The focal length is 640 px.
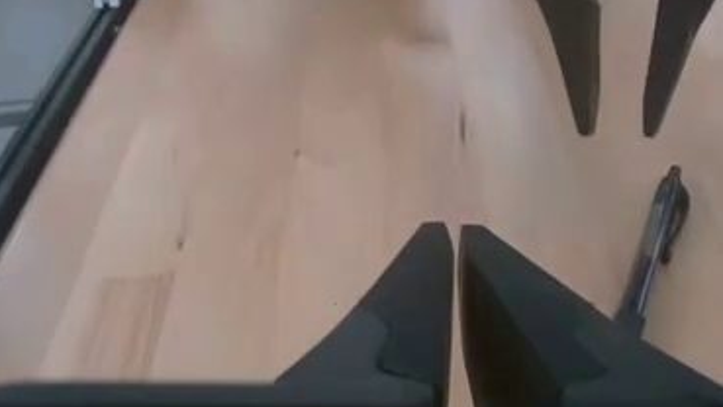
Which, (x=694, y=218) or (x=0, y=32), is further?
(x=0, y=32)

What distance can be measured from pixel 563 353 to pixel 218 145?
0.310 metres

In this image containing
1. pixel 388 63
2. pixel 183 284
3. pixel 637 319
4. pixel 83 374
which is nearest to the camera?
pixel 637 319

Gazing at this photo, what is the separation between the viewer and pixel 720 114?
0.313m

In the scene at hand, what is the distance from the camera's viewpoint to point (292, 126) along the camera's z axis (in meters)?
0.355

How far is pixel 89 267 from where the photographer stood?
30.4cm

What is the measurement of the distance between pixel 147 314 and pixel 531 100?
0.222m

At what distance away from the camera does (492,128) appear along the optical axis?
331 millimetres

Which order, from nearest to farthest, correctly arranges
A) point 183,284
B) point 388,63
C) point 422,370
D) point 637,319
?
point 422,370 → point 637,319 → point 183,284 → point 388,63

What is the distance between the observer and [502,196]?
29.6cm

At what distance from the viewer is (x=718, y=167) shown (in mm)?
289

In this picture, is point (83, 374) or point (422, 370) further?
point (83, 374)

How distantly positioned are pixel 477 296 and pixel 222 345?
192mm

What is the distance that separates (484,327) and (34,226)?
0.303 meters

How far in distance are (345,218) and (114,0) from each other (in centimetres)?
30.4

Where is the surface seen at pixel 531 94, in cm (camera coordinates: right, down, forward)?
(9.6, -6.1, 34.5)

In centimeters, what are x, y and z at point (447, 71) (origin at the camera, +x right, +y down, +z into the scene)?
(5.2, -8.0, 37.2)

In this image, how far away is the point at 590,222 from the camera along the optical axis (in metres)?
0.279

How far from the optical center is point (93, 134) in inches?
14.89

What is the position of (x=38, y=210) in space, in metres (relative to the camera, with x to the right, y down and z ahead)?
(-0.168, 0.003, 0.339)

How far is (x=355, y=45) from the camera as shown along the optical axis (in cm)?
40.4

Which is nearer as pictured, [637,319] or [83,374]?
[637,319]

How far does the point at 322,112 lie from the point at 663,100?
0.638ft
